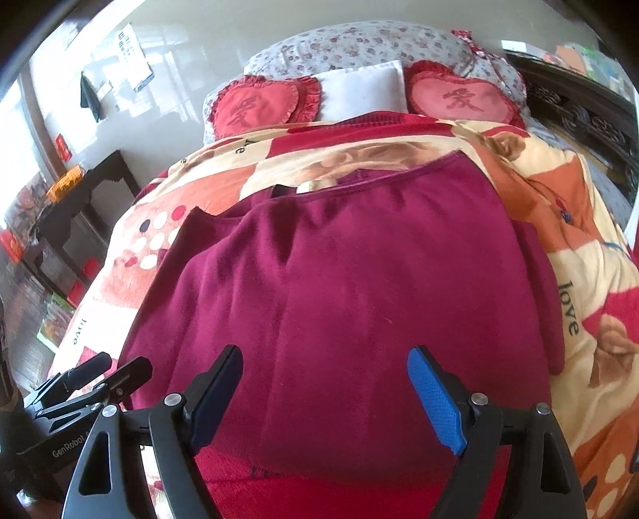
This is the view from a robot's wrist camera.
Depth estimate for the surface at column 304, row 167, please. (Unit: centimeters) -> 28.6 cm.
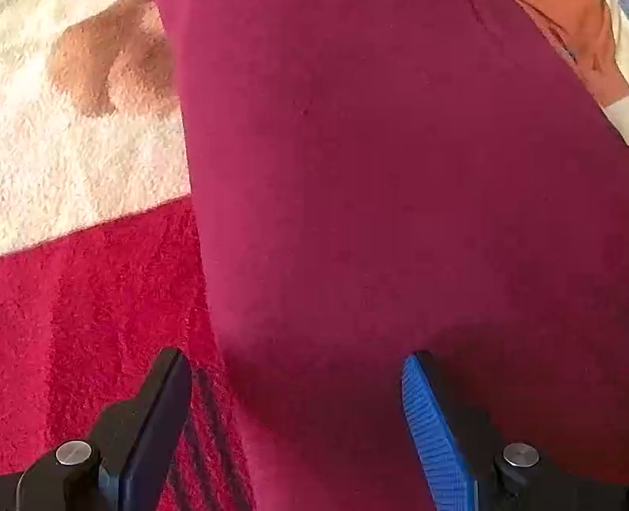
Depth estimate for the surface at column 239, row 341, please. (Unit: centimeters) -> 13.3 cm.
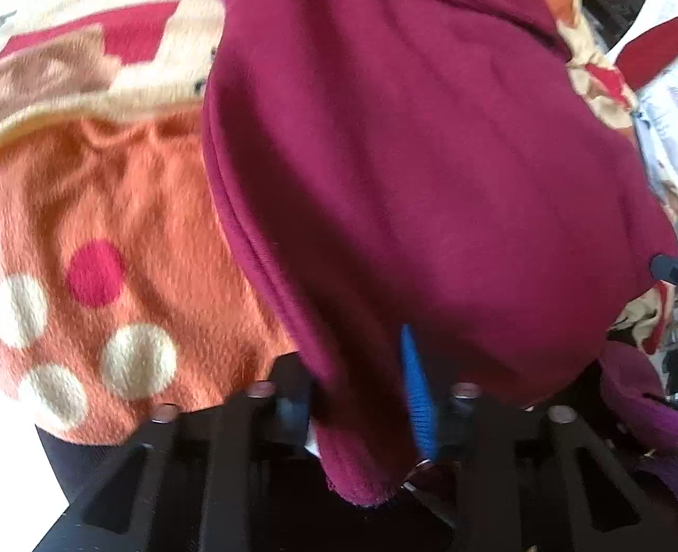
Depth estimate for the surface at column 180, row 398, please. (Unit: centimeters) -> 12.0 cm.
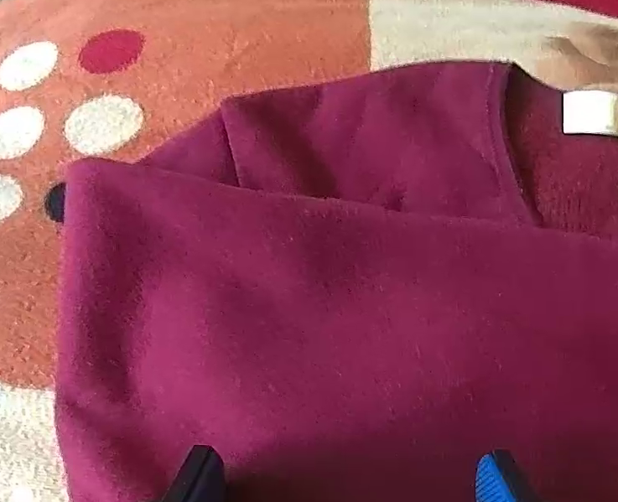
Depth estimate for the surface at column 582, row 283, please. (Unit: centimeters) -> 16.0 cm.
